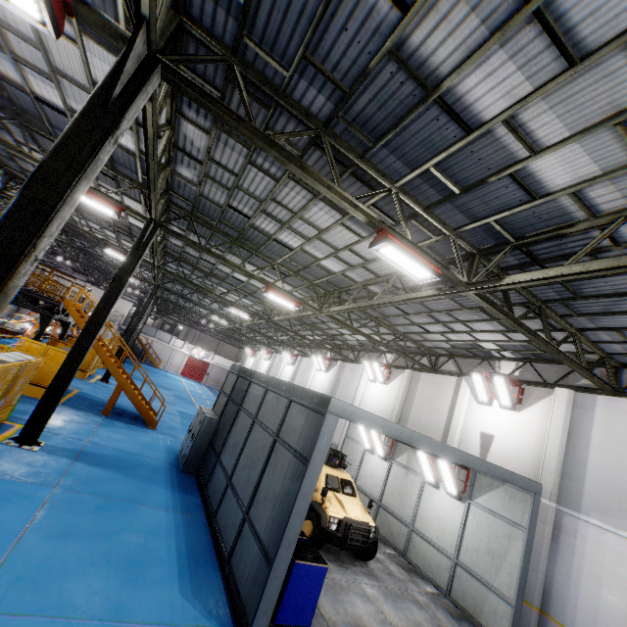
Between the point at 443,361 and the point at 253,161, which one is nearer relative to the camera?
the point at 253,161

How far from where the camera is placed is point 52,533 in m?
6.36

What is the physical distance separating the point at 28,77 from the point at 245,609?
1335 cm

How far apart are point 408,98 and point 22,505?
36.3 feet

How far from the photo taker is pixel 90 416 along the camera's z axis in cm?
1431

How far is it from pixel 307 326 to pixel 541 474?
589 inches

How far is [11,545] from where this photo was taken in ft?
18.7

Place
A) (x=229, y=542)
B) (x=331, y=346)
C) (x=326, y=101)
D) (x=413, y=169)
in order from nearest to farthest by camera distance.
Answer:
1. (x=326, y=101)
2. (x=413, y=169)
3. (x=229, y=542)
4. (x=331, y=346)

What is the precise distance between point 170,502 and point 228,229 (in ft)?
31.2

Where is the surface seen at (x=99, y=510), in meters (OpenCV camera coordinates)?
(-5.26, 4.85, 7.71)

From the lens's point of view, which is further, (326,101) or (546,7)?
(326,101)

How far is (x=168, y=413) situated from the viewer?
21.2 m

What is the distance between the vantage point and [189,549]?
7.62 metres

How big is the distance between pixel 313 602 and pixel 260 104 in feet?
32.1

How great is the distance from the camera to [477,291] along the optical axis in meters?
7.35

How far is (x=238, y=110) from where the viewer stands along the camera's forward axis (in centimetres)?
650

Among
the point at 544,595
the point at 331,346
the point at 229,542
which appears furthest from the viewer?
the point at 331,346

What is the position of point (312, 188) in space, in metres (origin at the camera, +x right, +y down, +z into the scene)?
(-0.04, -3.19, 8.01)

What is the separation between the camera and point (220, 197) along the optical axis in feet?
33.4

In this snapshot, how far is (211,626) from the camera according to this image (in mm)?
5656

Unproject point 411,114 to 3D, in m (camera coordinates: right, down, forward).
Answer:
(1.61, -3.25, 5.12)

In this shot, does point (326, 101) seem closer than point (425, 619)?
Yes

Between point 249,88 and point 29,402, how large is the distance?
15.1 m
